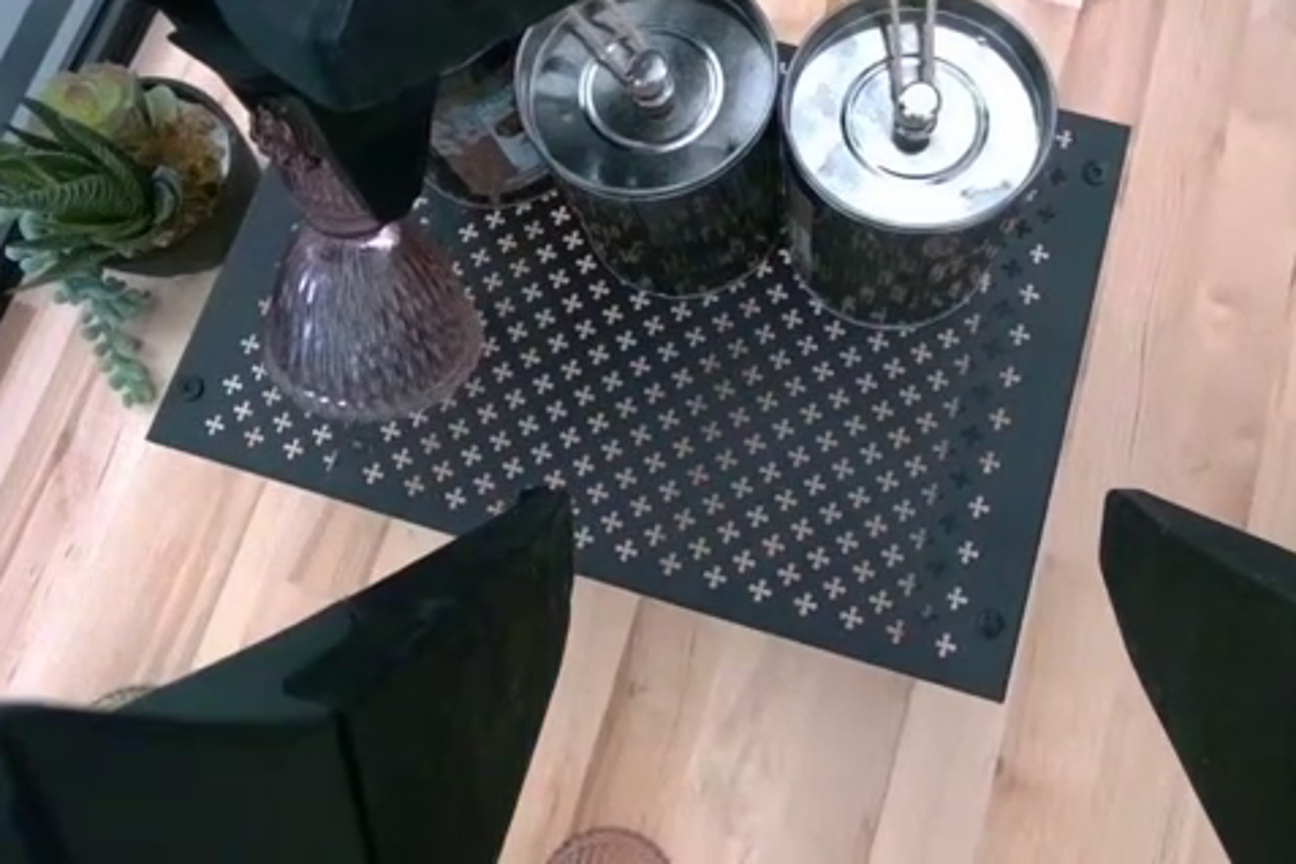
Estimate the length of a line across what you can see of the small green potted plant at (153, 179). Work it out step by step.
Physical size ≈ 11.8 cm
Endpoints: (22, 275), (231, 123)
Size in the image = sqrt((231 - 22)^2 + (275 - 123)^2) = 258 px
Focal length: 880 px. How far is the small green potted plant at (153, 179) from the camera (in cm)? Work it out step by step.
Distance from the camera = focal length * physical size / size in the image = 880 * 11.8 / 258 = 40.2 cm
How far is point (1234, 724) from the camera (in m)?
0.082
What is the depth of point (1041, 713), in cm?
41.8
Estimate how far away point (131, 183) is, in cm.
39.7
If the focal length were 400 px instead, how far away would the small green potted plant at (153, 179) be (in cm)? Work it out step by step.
Distance from the camera = focal length * physical size / size in the image = 400 * 11.8 / 258 = 18.3 cm
